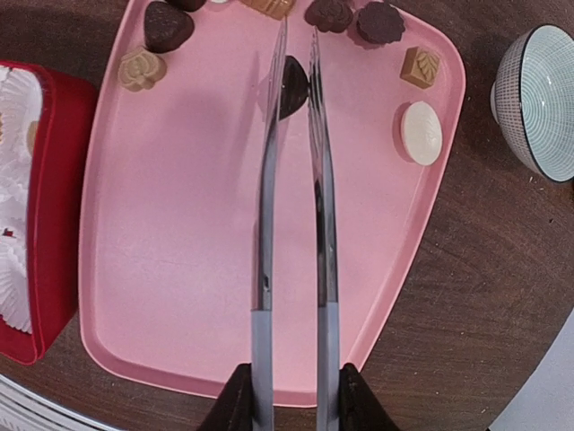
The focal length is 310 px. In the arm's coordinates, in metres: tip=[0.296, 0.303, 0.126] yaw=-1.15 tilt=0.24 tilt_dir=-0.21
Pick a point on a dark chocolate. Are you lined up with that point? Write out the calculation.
Dark chocolate: at (168, 26)
Where the gripper would land: (271, 261)
Error right in the image ~ -0.055 m
Error up in the image ~ 0.144 m
Image right, in the arm's axes = (cos(yaw), sin(yaw)) = (cos(-1.15), sin(-1.15)) = (0.408, -0.913)
Image up, in the arm's axes = (-sin(yaw), cos(yaw)) = (0.913, 0.408)
Move = error right * image right + error up * image up = -0.055 * (0.408, -0.913) + 0.144 * (0.913, 0.408) = (0.109, 0.109) m
New position = tip + move = (0.296, 0.303) + (0.109, 0.109) = (0.405, 0.412) m
Distance to move = sqrt(0.109**2 + 0.109**2) = 0.154 m
Lined up (within 0.02 m)? 0.154 >= 0.02, so no
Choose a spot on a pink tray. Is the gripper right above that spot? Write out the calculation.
Pink tray: at (170, 206)
Where the gripper would land: (271, 261)
Error right in the image ~ -0.062 m
Error up in the image ~ 0.040 m
Image right, in the arm's axes = (cos(yaw), sin(yaw)) = (cos(-1.15), sin(-1.15)) = (0.408, -0.913)
Image up, in the arm's axes = (-sin(yaw), cos(yaw)) = (0.913, 0.408)
Move = error right * image right + error up * image up = -0.062 * (0.408, -0.913) + 0.040 * (0.913, 0.408) = (0.011, 0.073) m
New position = tip + move = (0.296, 0.303) + (0.011, 0.073) = (0.307, 0.376) m
Distance to move = sqrt(0.011**2 + 0.073**2) = 0.074 m
Lined up (within 0.02 m)? 0.074 >= 0.02, so no
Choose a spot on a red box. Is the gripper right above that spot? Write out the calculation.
Red box: at (70, 98)
Where the gripper would land: (271, 261)
Error right in the image ~ -0.106 m
Error up in the image ~ 0.106 m
Image right, in the arm's axes = (cos(yaw), sin(yaw)) = (cos(-1.15), sin(-1.15)) = (0.408, -0.913)
Image up, in the arm's axes = (-sin(yaw), cos(yaw)) = (0.913, 0.408)
Move = error right * image right + error up * image up = -0.106 * (0.408, -0.913) + 0.106 * (0.913, 0.408) = (0.054, 0.140) m
New position = tip + move = (0.296, 0.303) + (0.054, 0.140) = (0.350, 0.443) m
Distance to move = sqrt(0.054**2 + 0.140**2) = 0.150 m
Lined up (within 0.02 m)? 0.150 >= 0.02, so no
